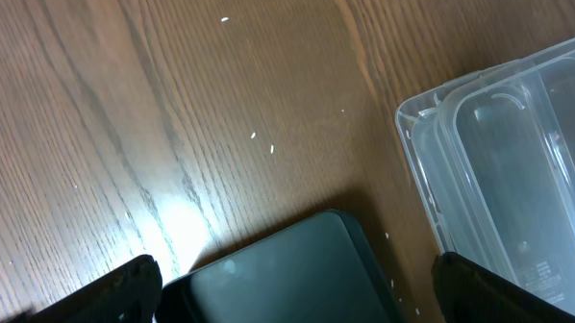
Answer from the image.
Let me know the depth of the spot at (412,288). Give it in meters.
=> 0.294 meters.
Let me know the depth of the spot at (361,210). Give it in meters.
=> 0.294 meters.
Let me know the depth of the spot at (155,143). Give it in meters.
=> 0.297 meters.
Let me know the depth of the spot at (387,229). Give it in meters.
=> 0.294 meters.
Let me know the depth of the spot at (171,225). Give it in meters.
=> 0.298 meters.
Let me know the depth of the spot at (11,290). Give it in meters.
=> 0.302 meters.
